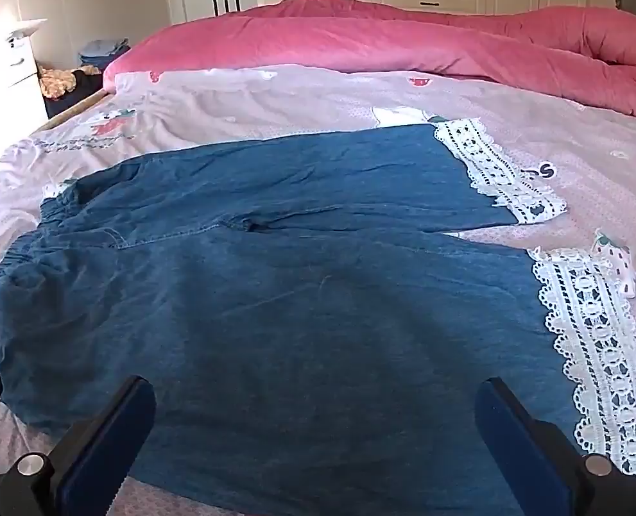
What's the range from the camera to the surface at x=108, y=353? Report lengths in metres. Tell me briefly. It's roughly 0.22 meters from the lens.
What's the range from the camera to the surface at x=71, y=473? Report lengths in metres. Tell me briefly. It's roughly 0.06 meters from the lens.
What's the range from the camera to the surface at x=73, y=447? Report lengths in metres. Tell me briefly. It's roughly 0.07 meters from the lens.
What's the range from the camera to the surface at x=271, y=127? Report lengths in metres. Tell me briefly. It's roughly 0.51 meters from the lens.
What's the range from the camera to the surface at x=517, y=279? Report lengths in metres. Tell me briefly. It's roughly 0.23 meters from the lens.
What's the range from the camera to the surface at x=488, y=258? Report lengths in metres. Tell me briefly. It's roughly 0.25 meters from the lens.
Along the viewing direction, how far away is the surface at x=326, y=93? Report lengths in metres. Tell me briefly. The surface at x=326, y=93 sits about 0.61 meters away.
Distance, the surface at x=73, y=447 to the surface at x=488, y=258? Report lengths in metres. Tell me briefly. Approximately 0.26 meters.
